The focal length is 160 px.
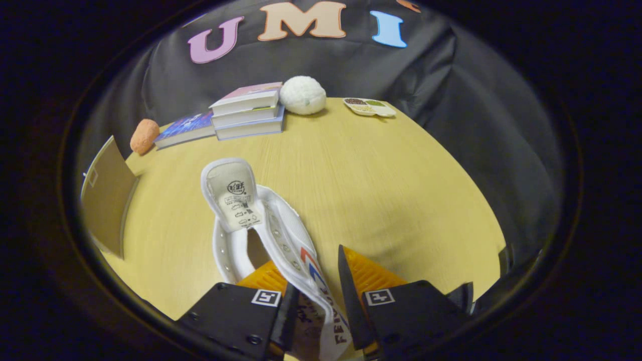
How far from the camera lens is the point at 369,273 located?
0.314 feet

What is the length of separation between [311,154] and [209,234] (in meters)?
0.228

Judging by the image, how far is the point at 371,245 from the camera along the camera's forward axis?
18.5cm

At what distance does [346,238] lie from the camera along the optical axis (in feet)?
0.626

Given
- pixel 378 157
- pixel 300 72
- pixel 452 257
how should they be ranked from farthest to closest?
pixel 300 72, pixel 378 157, pixel 452 257

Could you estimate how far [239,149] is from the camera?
30.1 centimetres

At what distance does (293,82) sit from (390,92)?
0.491m

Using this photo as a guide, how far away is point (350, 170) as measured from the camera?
27.3 centimetres

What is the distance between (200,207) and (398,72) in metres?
0.858

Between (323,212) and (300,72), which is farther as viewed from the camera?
(300,72)

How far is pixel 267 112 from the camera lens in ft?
1.032

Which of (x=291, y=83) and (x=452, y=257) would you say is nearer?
(x=452, y=257)

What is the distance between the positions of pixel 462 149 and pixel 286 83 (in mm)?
825

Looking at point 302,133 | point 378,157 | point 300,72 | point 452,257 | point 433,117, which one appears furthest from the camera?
point 433,117

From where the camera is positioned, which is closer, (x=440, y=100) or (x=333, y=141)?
(x=333, y=141)

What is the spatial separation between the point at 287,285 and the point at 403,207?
20.4cm

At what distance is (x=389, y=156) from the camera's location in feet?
1.017

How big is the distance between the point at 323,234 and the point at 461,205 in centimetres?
26.7

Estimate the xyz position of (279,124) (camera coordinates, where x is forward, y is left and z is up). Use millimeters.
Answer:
(334, 102, 160)

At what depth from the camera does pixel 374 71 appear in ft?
1.687

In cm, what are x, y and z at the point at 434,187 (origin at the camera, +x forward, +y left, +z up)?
(26.0, -20.5, -0.2)

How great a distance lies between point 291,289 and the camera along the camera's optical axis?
0.079 m

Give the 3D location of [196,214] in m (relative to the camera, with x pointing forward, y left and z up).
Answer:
(0.192, 0.195, -0.048)
